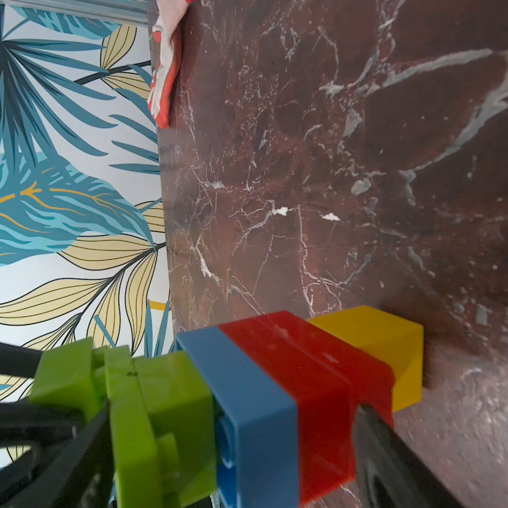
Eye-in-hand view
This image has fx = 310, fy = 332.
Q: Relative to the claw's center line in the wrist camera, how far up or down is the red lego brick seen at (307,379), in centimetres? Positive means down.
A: -0.6
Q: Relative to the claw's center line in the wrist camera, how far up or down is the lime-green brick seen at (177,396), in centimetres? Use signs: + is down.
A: -0.7
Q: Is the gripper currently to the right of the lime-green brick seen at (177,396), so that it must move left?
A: yes
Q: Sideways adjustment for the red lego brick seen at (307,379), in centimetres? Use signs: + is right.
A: +2.3
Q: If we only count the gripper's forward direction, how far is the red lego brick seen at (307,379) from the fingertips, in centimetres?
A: 0.9
